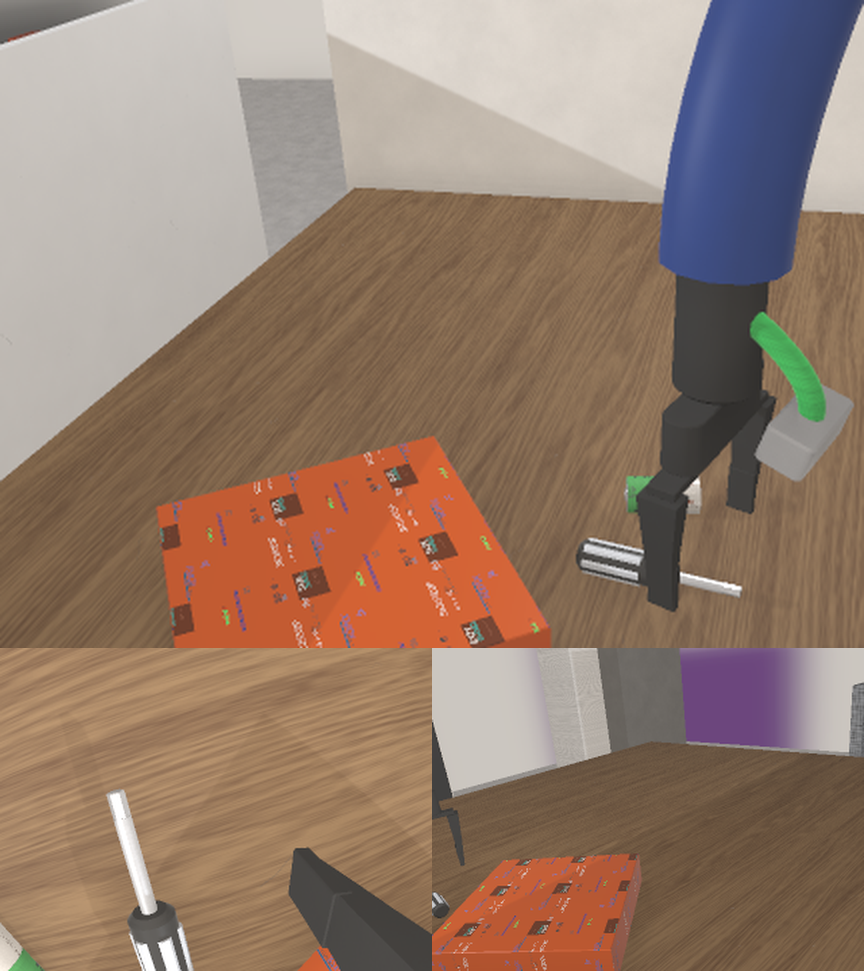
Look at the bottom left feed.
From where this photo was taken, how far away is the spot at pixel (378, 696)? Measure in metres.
0.145
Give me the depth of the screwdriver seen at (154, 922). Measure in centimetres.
13.4
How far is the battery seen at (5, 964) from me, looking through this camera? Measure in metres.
0.127
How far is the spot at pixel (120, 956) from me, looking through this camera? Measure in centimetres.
15.9
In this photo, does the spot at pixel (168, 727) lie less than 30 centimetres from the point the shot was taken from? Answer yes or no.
yes
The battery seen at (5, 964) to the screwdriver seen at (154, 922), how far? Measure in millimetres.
72
